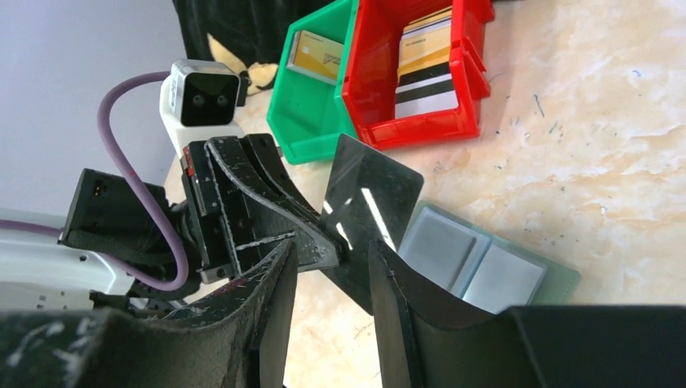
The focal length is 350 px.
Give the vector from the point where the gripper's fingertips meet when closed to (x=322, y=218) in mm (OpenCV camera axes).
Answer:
(-8, -8, 52)

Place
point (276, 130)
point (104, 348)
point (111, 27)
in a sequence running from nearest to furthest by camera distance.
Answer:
point (104, 348) < point (276, 130) < point (111, 27)

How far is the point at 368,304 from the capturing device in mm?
187

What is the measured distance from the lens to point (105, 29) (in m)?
0.69

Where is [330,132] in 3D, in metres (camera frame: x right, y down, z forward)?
(-0.017, -0.083, 0.460)

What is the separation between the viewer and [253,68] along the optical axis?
57.5cm

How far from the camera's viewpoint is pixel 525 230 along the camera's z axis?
275 mm

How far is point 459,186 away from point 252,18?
1.204 feet

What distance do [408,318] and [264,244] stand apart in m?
0.17

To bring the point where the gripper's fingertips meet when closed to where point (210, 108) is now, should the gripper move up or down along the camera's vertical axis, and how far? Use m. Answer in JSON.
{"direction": "up", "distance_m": 0.084}

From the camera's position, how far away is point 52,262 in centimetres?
28.5

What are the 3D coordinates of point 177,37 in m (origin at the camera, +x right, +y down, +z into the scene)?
(-0.375, -0.359, 0.783)

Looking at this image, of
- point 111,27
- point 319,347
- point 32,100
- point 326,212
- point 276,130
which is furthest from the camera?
point 111,27

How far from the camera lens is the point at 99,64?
0.69 m

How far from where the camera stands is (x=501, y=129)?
0.31m

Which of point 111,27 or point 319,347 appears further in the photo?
point 111,27

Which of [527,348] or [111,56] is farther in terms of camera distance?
[111,56]

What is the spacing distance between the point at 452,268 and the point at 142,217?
254 millimetres

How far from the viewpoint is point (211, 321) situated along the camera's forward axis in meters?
0.07

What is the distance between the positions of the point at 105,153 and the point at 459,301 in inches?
32.96

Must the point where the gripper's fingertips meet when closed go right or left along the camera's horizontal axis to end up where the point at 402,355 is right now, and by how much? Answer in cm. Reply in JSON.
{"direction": "right", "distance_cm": 1.7}

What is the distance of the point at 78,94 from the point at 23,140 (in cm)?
12.6

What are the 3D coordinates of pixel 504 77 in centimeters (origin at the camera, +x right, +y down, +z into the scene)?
(15.1, -11.2, 32.6)

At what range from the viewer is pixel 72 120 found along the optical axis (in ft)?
2.22

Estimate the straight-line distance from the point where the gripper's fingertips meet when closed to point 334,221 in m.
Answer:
0.05

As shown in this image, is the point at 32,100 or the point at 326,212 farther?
the point at 32,100

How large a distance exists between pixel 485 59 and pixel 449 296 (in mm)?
326
